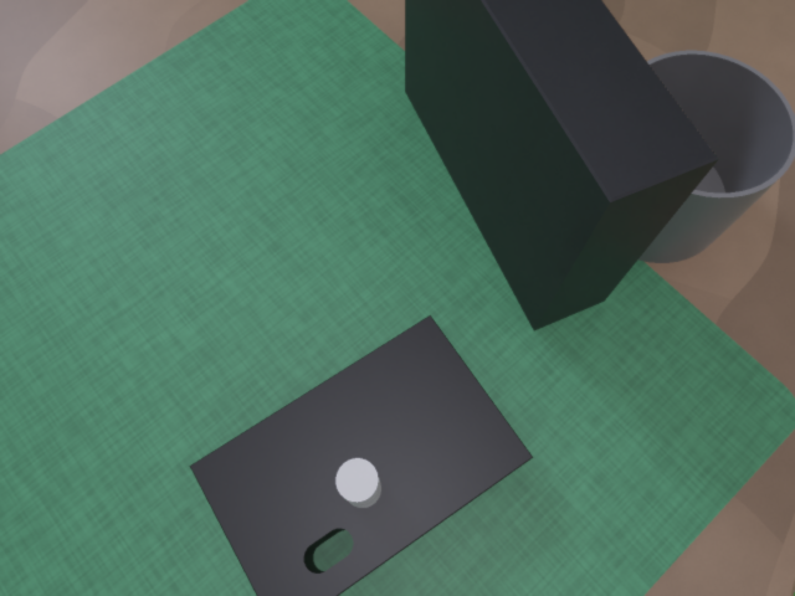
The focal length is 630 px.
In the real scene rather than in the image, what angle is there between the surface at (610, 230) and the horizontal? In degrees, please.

90 degrees

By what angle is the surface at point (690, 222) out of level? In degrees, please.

90 degrees

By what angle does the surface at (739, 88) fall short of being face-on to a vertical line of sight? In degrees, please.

90 degrees

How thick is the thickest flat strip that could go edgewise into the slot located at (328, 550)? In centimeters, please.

1.1 cm

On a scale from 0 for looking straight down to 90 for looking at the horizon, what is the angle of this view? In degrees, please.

22 degrees

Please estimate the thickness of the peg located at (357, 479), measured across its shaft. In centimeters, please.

1.4 cm

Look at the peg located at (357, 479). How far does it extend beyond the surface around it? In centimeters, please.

3.3 cm

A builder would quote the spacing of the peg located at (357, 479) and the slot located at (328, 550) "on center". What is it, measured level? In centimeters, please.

2.6 cm

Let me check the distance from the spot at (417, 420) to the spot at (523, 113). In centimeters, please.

12.4 cm

